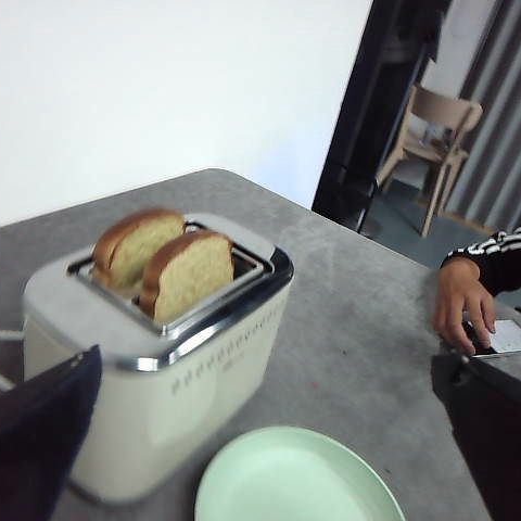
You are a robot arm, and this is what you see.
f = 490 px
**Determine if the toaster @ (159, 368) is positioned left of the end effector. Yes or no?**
Yes.

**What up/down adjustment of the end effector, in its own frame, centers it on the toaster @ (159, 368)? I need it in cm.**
13.1 down

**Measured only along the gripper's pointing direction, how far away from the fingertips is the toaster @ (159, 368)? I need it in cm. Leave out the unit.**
20.0

